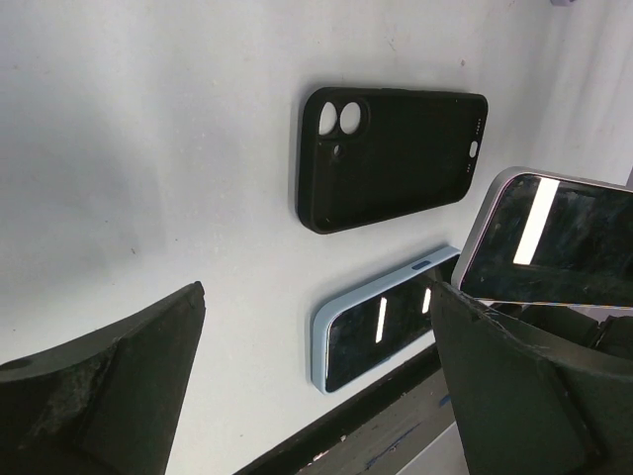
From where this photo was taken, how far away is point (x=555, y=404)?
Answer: Maybe 6.9 cm.
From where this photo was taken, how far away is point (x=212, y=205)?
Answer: Maybe 17.4 cm.
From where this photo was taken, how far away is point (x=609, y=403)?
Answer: Maybe 5.6 cm.
